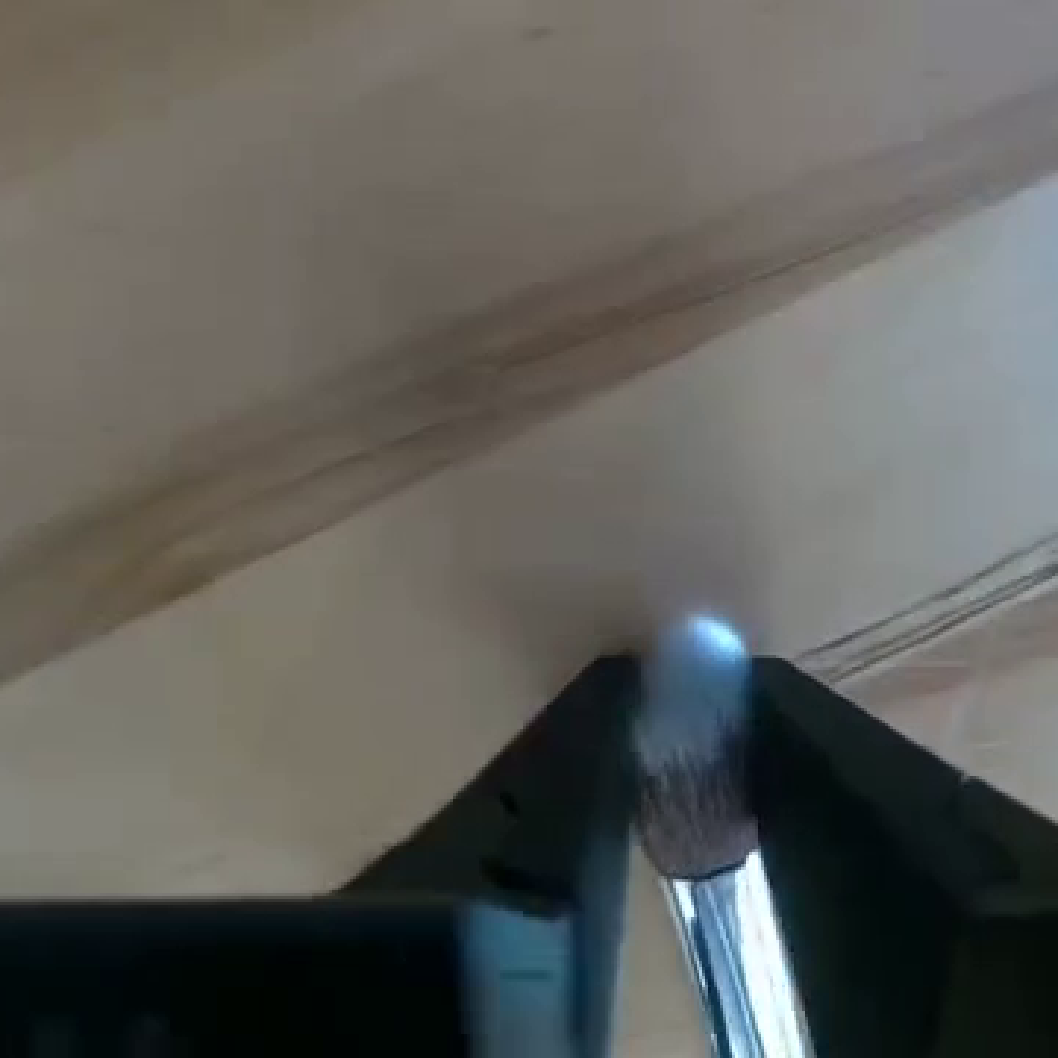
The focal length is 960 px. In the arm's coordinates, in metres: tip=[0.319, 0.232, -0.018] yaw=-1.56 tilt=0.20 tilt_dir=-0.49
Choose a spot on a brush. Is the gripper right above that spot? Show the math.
Brush: pixel (695, 821)
Where the gripper would land: (704, 695)
Gap right in the picture ≈ -0.003 m
Gap up in the picture ≈ -0.008 m
Picture right, in the arm's axes = (cos(yaw), sin(yaw)) = (cos(-1.56), sin(-1.56)) = (0.011, -1.000)
Picture up, in the arm's axes = (-sin(yaw), cos(yaw)) = (1.000, 0.011)
Move = gap right × picture right + gap up × picture up = -0.003 × (0.011, -1.000) + (-0.008) × (1.000, 0.011) = (-0.008, 0.003) m
Target = tip + move = (0.319, 0.232) + (-0.008, 0.003) = (0.311, 0.235) m
Distance to move = √((-0.008)² + 0.003²) = 0.009 m
Lined up (within 0.02 m)? 0.009 < 0.02, so yes
